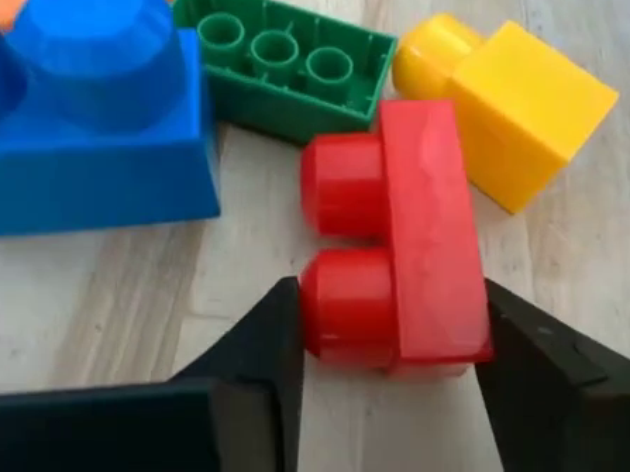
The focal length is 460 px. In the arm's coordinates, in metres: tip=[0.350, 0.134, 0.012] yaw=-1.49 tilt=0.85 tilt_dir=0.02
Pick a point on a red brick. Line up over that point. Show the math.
Red brick: at (393, 233)
Going straight down, the gripper lands at: (391, 299)
Gap right in the picture: about -0.001 m
Gap up in the picture: about 0.008 m
Picture right, in the arm's axes = (cos(yaw), sin(yaw)) = (cos(-1.49), sin(-1.49)) = (0.081, -0.997)
Picture up, in the arm's axes = (-sin(yaw), cos(yaw)) = (0.997, 0.081)
Move = gap right * picture right + gap up * picture up = -0.001 * (0.081, -0.997) + 0.008 * (0.997, 0.081) = (0.008, 0.002) m
Target = tip + move = (0.350, 0.134) + (0.008, 0.002) = (0.358, 0.136) m
Distance to move = sqrt(0.008^2 + 0.002^2) = 0.008 m
Lined up before the move (within 0.02 m)? 0.008 < 0.02, so yes
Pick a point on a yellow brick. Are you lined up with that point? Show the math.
Yellow brick: at (510, 92)
Going straight down, the gripper lands at: (391, 299)
Gap right in the picture: about 0.030 m
Gap up in the picture: about 0.050 m
Picture right, in the arm's axes = (cos(yaw), sin(yaw)) = (cos(-1.49), sin(-1.49)) = (0.081, -0.997)
Picture up, in the arm's axes = (-sin(yaw), cos(yaw)) = (0.997, 0.081)
Move = gap right * picture right + gap up * picture up = 0.030 * (0.081, -0.997) + 0.050 * (0.997, 0.081) = (0.052, -0.026) m
Target = tip + move = (0.350, 0.134) + (0.052, -0.026) = (0.402, 0.108) m
Distance to move = sqrt(0.052^2 + (-0.026)^2) = 0.058 m
Lined up (within 0.02 m)? 0.058 >= 0.02, so no
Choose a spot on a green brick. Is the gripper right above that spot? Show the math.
Green brick: at (279, 57)
Going straight down, the gripper lands at: (391, 299)
Gap right in the picture: about -0.030 m
Gap up in the picture: about 0.067 m
Picture right, in the arm's axes = (cos(yaw), sin(yaw)) = (cos(-1.49), sin(-1.49)) = (0.081, -0.997)
Picture up, in the arm's axes = (-sin(yaw), cos(yaw)) = (0.997, 0.081)
Move = gap right * picture right + gap up * picture up = -0.030 * (0.081, -0.997) + 0.067 * (0.997, 0.081) = (0.064, 0.035) m
Target = tip + move = (0.350, 0.134) + (0.064, 0.035) = (0.414, 0.169) m
Distance to move = sqrt(0.064^2 + 0.035^2) = 0.073 m
Lined up (within 0.02 m)? 0.073 >= 0.02, so no
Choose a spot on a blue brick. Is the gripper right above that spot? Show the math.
Blue brick: at (47, 106)
Going straight down, the gripper lands at: (391, 299)
Gap right in the picture: about -0.072 m
Gap up in the picture: about 0.028 m
Picture right, in the arm's axes = (cos(yaw), sin(yaw)) = (cos(-1.49), sin(-1.49)) = (0.081, -0.997)
Picture up, in the arm's axes = (-sin(yaw), cos(yaw)) = (0.997, 0.081)
Move = gap right * picture right + gap up * picture up = -0.072 * (0.081, -0.997) + 0.028 * (0.997, 0.081) = (0.022, 0.074) m
Target = tip + move = (0.350, 0.134) + (0.022, 0.074) = (0.372, 0.208) m
Distance to move = sqrt(0.022^2 + 0.074^2) = 0.077 m
Lined up (within 0.02 m)? 0.077 >= 0.02, so no
